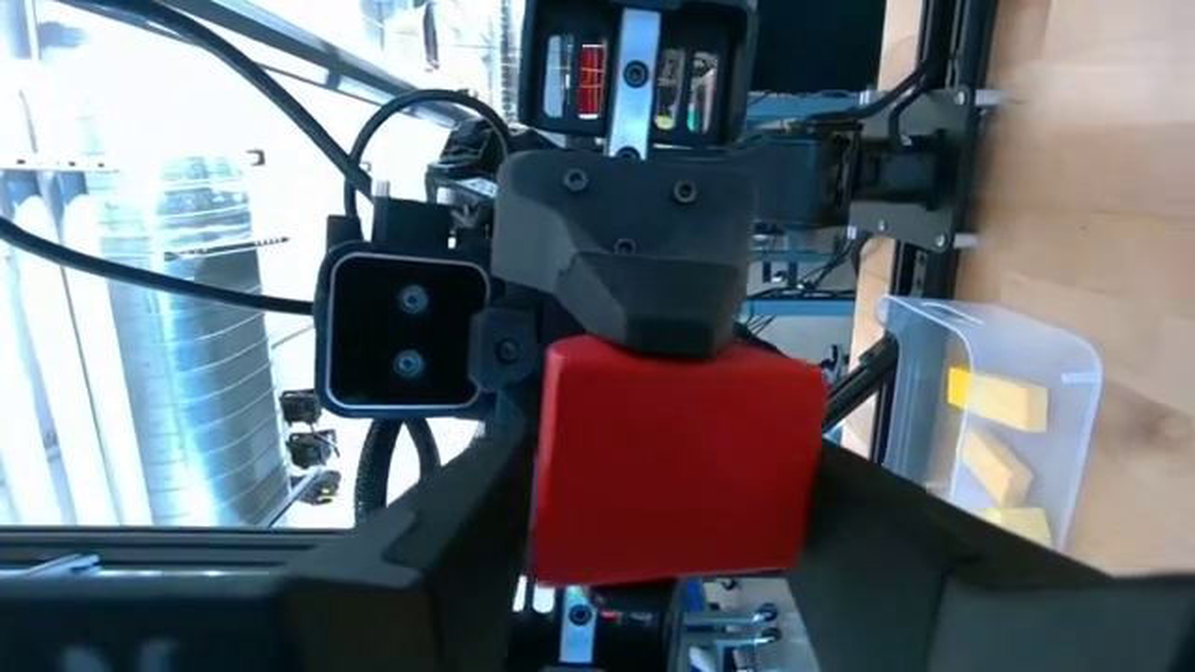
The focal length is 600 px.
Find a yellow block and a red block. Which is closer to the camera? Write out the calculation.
Yellow block: at (1001, 473), depth ≈ 39.8 cm
Red block: at (678, 439), depth ≈ 8.2 cm
Compare the depths: 8.2 < 39.8
Closer: red block
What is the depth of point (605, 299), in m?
0.09
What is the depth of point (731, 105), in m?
0.16
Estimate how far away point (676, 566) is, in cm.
8.4
